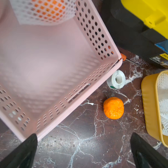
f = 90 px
In the camera on the hand, the pink basket at (95,35) is how much up or down from the gripper center line, in millimeters? -> 83 up
Would you say the yellow tray at (148,104) is left or right of the gripper? -> right
What distance is the yellow tray at (148,104) from the camera at, in millimeters? Just the number. -> 331
depth from camera for the pink basket at (95,35)
Give it in millimeters. Just the number. -> 241
